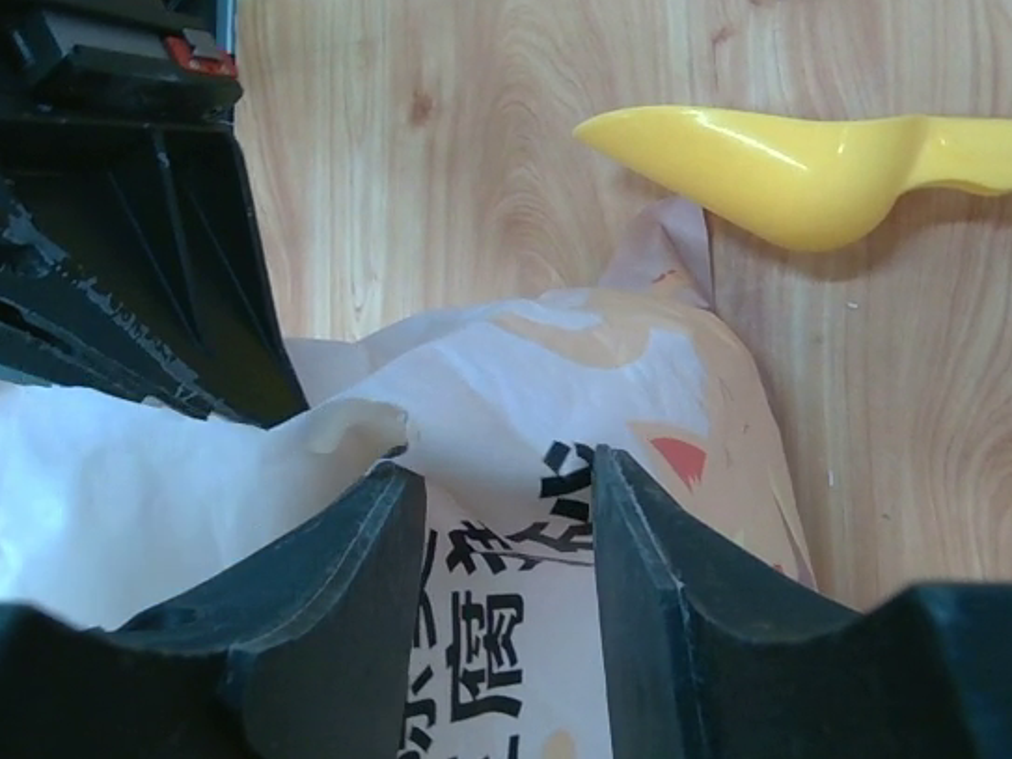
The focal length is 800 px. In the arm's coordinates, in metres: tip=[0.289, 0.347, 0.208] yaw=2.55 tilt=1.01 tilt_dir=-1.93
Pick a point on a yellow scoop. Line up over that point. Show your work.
Yellow scoop: pixel (807, 181)
Spot straight below the gripper: (481, 470)
Offset right in the picture ≈ 0.060 m
Offset up in the picture ≈ 0.091 m
Picture right, in the arm's axes = (cos(yaw), sin(yaw)) = (cos(2.55), sin(2.55)) = (-0.830, 0.558)
Picture up, in the arm's axes = (-sin(yaw), cos(yaw)) = (-0.558, -0.830)
Move = offset right · picture right + offset up · picture up = 0.060 · (-0.830, 0.558) + 0.091 · (-0.558, -0.830) = (-0.101, -0.042) m
Target = tip + move = (0.289, 0.347) + (-0.101, -0.042) = (0.188, 0.305) m
Distance to move = √((-0.101)² + (-0.042)²) = 0.109 m
Lined up already (within 0.02 m)? 0.109 ≥ 0.02, so no
